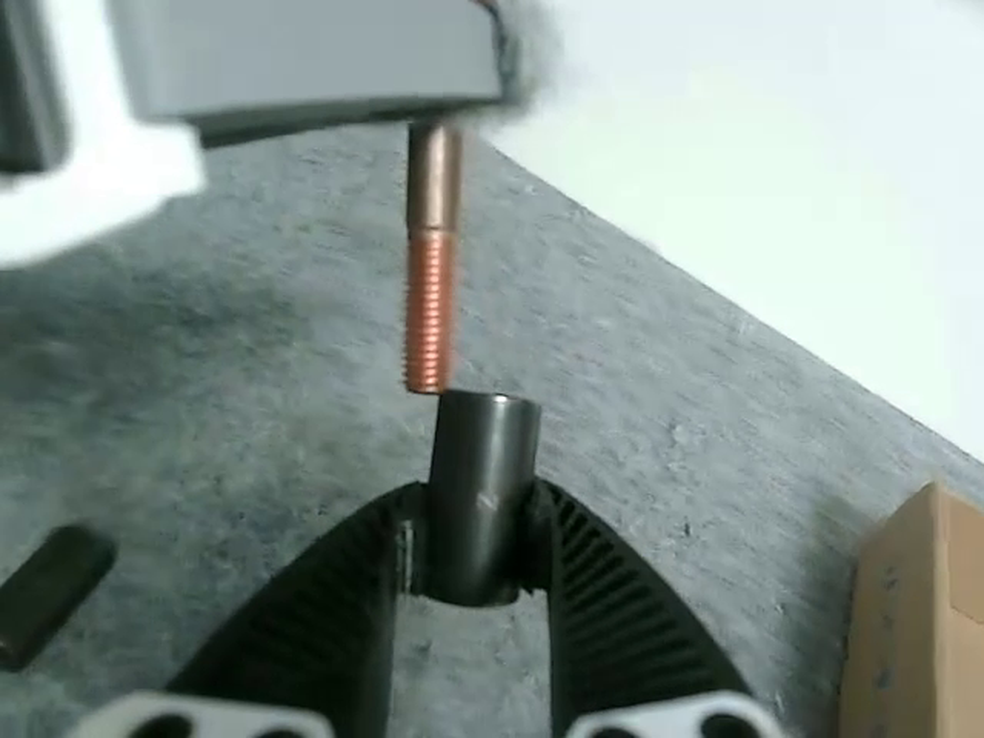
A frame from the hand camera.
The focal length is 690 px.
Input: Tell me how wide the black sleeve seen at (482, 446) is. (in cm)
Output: Edge to edge, the black sleeve seen at (482, 446) spans 2 centimetres.
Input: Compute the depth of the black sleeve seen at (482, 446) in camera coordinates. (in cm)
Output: The black sleeve seen at (482, 446) appears at a camera distance of 12 centimetres.
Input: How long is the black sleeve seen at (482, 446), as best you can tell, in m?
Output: Judging from the image, the black sleeve seen at (482, 446) is about 0.04 metres long.
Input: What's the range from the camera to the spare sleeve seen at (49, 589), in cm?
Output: In this image, the depth of the spare sleeve seen at (49, 589) is roughly 18 centimetres.
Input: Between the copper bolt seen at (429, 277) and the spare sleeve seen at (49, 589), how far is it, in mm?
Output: The distance separating the spare sleeve seen at (49, 589) and the copper bolt seen at (429, 277) is roughly 139 millimetres.
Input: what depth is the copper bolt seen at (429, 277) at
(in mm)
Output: The copper bolt seen at (429, 277) sits 127 millimetres from the camera.
